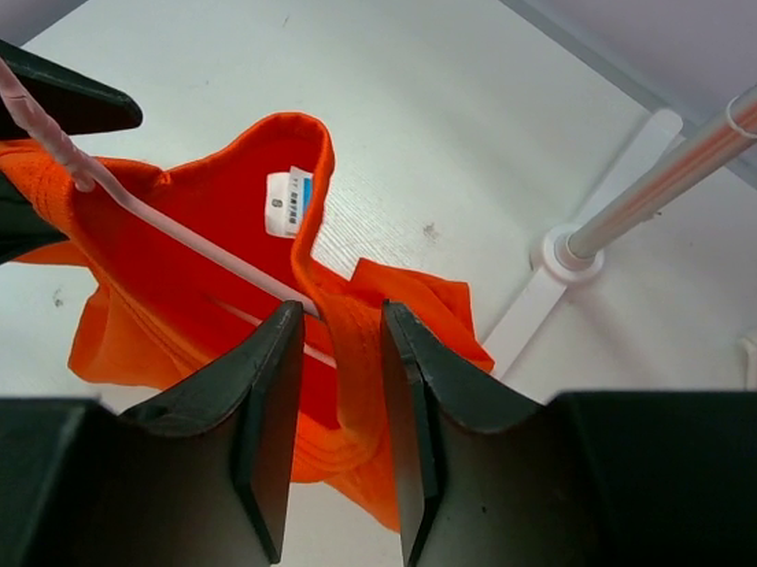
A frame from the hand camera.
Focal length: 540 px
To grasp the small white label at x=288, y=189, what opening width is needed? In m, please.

About 0.014 m across.

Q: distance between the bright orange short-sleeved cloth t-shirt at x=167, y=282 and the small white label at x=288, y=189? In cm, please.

Roughly 5.0 cm in a straight line.

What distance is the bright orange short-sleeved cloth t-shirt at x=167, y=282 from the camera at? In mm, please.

172 mm or so.

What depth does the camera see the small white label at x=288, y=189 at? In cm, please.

Around 18.6 cm.

